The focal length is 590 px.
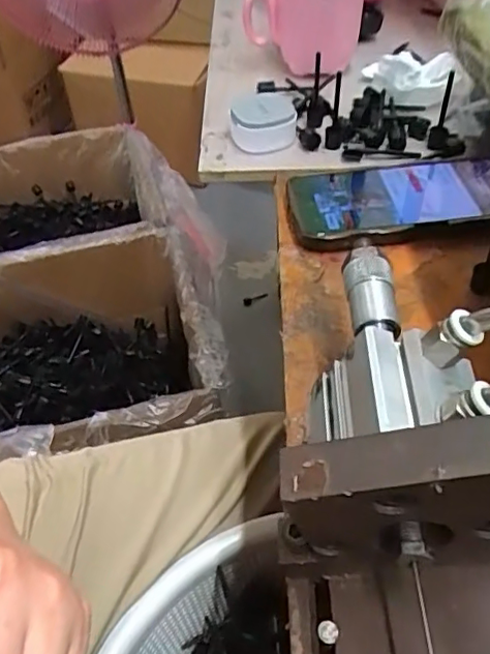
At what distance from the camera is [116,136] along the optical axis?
1.05 m

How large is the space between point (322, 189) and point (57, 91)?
1.49 meters

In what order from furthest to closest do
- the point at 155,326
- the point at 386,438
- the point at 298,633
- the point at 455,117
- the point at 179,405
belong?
the point at 155,326 → the point at 179,405 → the point at 455,117 → the point at 298,633 → the point at 386,438

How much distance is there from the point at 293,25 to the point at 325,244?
0.30 meters

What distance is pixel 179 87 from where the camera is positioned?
147.1 centimetres

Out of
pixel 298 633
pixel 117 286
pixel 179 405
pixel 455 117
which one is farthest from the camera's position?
pixel 117 286

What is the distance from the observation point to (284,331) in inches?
14.08

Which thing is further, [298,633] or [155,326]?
[155,326]

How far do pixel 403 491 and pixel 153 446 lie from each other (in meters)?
0.33

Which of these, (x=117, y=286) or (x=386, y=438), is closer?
(x=386, y=438)

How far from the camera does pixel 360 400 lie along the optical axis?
0.23m

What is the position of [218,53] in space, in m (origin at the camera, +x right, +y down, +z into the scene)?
(-0.028, -0.292, 0.623)

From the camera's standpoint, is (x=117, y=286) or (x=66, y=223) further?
(x=66, y=223)

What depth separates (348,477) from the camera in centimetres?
18.7

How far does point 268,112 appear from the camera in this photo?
1.557 ft

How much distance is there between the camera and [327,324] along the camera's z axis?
364 mm

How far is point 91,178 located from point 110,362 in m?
0.42

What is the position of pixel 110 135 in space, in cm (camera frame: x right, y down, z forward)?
(-24.3, -34.6, 105.3)

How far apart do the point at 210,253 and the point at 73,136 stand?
0.34 meters

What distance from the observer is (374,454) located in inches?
7.45

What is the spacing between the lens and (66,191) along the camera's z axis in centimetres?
109.4

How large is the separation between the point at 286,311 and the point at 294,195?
10.8cm

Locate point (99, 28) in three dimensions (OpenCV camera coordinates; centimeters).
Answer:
(-26.7, -54.8, 107.1)
